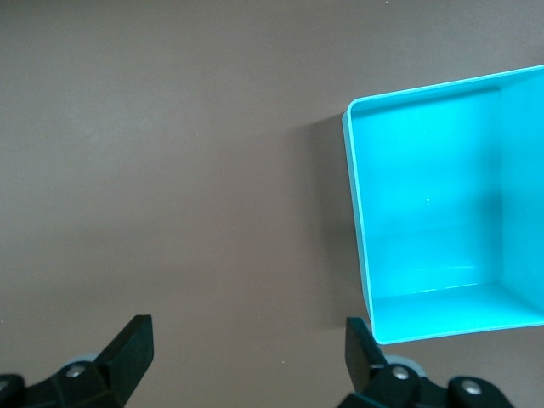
1. What's the depth to point [171, 200], in meters?
Approx. 0.510 metres
2. Check whether the distance from the camera to point [270, 96] exceeds 0.8 metres.
No
3. Checking: how far is point [479, 22] from my camera right now, in meters?
Approx. 0.439 metres
4. Work out how far point [484, 114] is from the camera's viewpoint. (Unit: meters)
Approx. 0.464 metres
5. I want to know how far point [140, 179] is from the camera. (Unit: meters)
Approx. 0.505 metres
